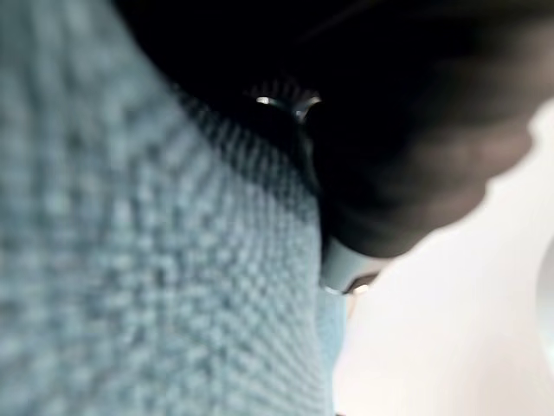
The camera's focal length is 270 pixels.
which one closer to camera, the surface at (278, 310) or the surface at (8, 382)?
surface at (8, 382)

Taking depth into account, what's the distance between the surface at (402, 216) and the surface at (300, 202)? Give it in meters. Digits only.
0.026

Give the depth of the surface at (402, 216) relative to the camera. Give it in meters. Digits only.
0.067

The surface at (429, 338) or the surface at (300, 202), farther from camera?
surface at (429, 338)

Range to the surface at (427, 139)? Give it in meters. Digits only.
0.053

Length of the straight line joining the surface at (278, 310) and the surface at (429, 338)? Give it in meters. Digits only.
0.657

Tell me the distance from the viewpoint to the surface at (482, 184). Give it in meters. Digits only.
0.060

